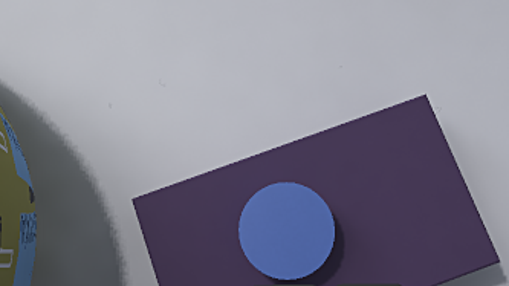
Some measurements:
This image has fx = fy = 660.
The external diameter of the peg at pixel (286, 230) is 0.8 inches.
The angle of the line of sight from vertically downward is 11 degrees.
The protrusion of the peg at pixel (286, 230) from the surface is 0.3 inches.
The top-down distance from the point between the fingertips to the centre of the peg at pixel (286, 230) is 0.8 inches.
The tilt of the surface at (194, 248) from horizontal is 0 degrees.
